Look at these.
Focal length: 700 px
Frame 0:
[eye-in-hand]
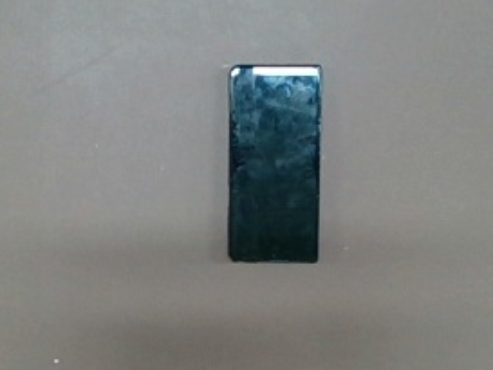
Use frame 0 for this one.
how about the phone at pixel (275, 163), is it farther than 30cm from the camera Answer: Yes
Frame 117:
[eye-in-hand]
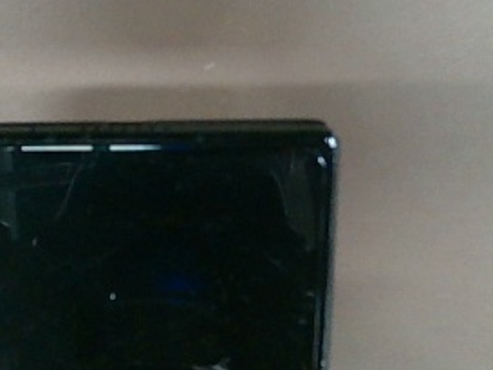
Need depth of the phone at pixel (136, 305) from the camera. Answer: About 12.0cm
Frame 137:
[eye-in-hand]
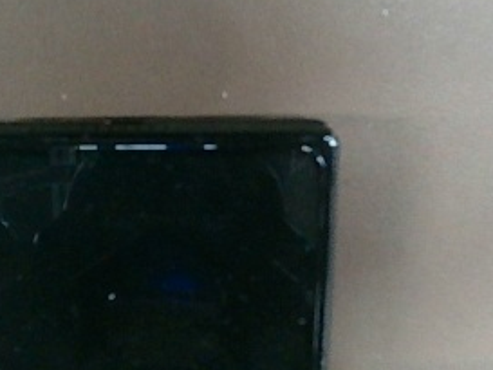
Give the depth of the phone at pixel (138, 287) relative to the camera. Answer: About 11.9cm
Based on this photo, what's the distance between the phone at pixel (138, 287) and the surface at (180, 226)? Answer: About 1.3cm
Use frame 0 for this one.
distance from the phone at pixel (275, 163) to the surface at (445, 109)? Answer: About 14.2cm
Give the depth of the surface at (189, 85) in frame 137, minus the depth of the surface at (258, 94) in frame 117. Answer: -5.0cm
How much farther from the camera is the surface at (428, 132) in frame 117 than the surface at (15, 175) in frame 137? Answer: 7.0cm
